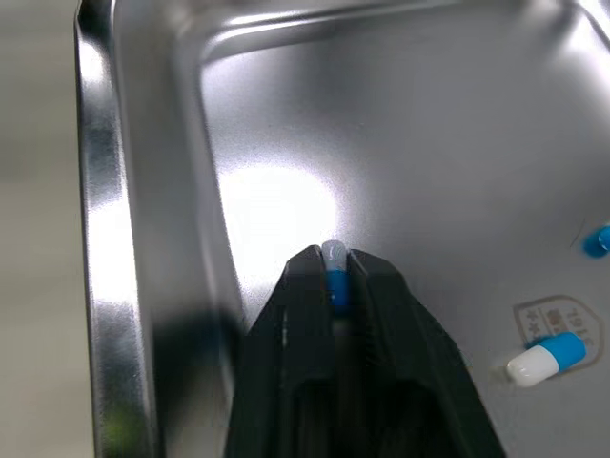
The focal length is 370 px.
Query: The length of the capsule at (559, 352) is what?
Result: close to 2.2cm
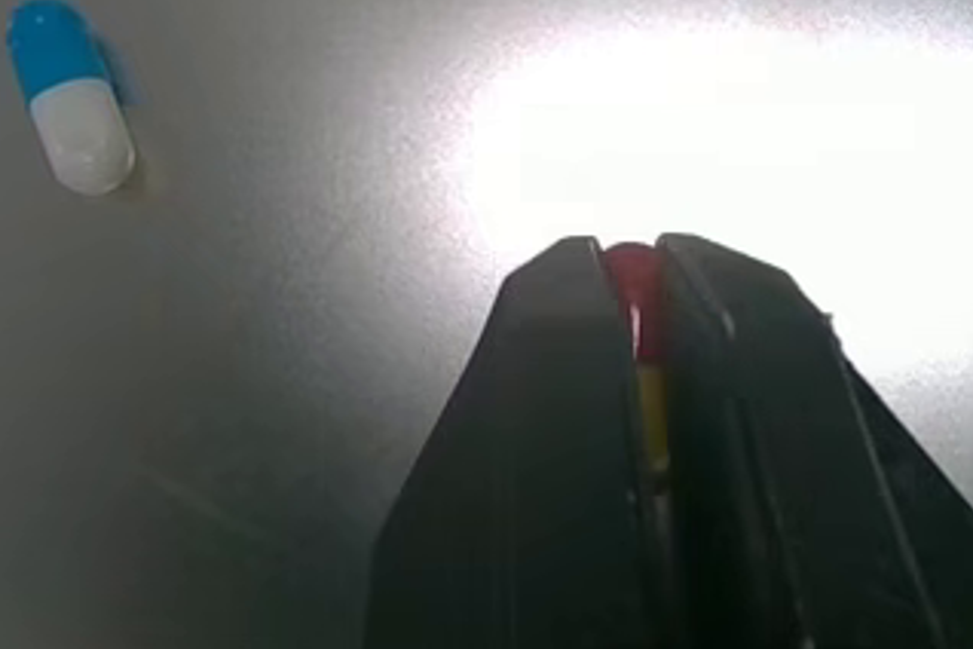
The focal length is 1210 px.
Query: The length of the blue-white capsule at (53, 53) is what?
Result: close to 1.9cm
